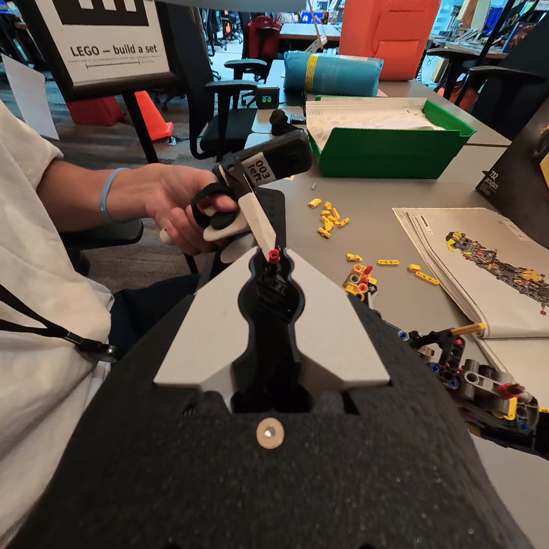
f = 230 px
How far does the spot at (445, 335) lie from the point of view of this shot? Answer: About 15.0 cm
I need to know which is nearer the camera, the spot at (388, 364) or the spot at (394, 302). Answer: The spot at (388, 364)
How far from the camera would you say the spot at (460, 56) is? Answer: About 112.8 cm
